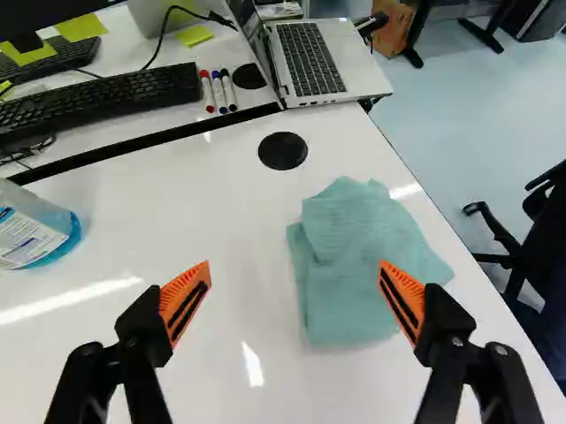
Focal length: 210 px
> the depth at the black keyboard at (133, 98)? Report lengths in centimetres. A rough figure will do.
approx. 40 cm
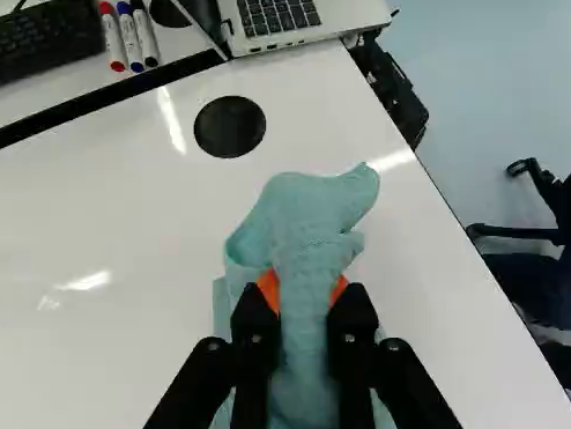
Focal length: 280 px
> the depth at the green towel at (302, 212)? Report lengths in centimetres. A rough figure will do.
approx. 14 cm
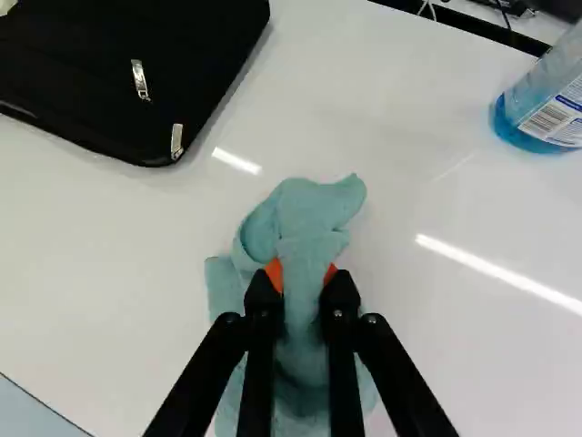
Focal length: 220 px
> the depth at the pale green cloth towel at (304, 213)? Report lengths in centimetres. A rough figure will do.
approx. 16 cm
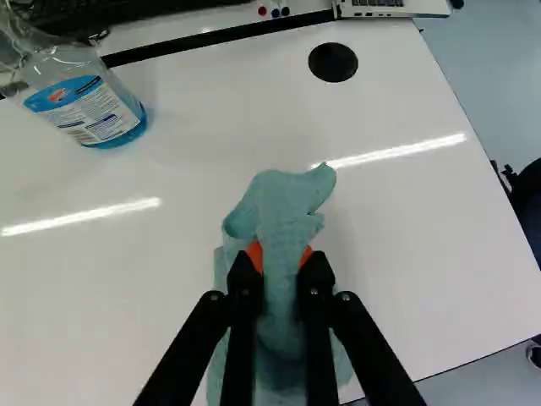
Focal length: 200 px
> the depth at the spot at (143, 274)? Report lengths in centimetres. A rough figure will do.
approx. 28 cm
